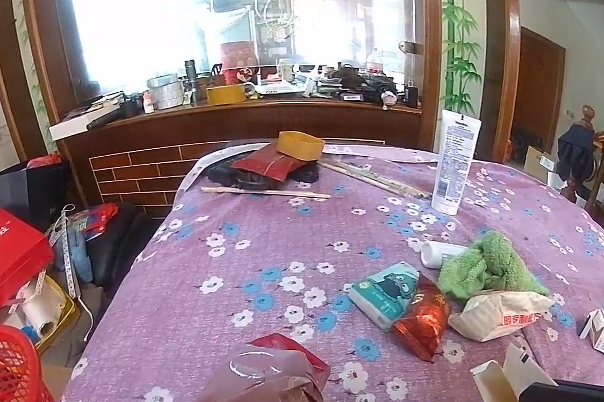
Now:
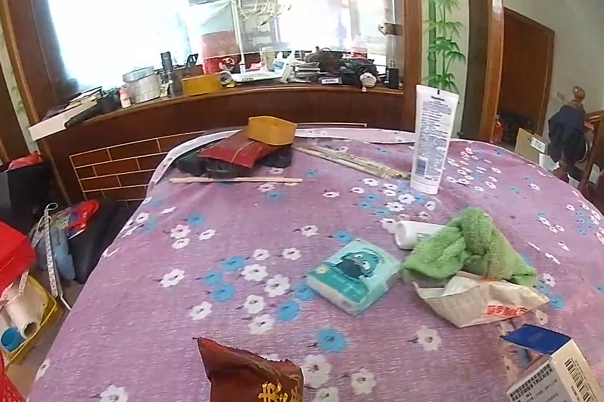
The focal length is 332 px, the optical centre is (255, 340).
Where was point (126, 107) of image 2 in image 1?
[149, 113]
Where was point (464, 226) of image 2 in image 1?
[485, 249]
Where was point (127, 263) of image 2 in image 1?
[164, 268]
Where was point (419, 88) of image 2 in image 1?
[444, 113]
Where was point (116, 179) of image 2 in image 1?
[135, 184]
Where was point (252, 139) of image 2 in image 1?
[282, 154]
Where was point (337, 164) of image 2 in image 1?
[362, 182]
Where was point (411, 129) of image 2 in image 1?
[429, 148]
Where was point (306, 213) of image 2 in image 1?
[337, 229]
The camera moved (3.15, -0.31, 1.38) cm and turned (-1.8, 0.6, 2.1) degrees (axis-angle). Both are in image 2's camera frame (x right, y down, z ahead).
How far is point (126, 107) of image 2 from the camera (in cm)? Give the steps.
Match in image 1: (149, 113)
Lens distortion: too large to triangulate
Estimated depth ≈ 75.6 cm
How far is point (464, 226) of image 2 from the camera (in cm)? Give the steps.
Match in image 1: (485, 249)
Lens distortion: too large to triangulate
Estimated depth ≈ 25.0 cm
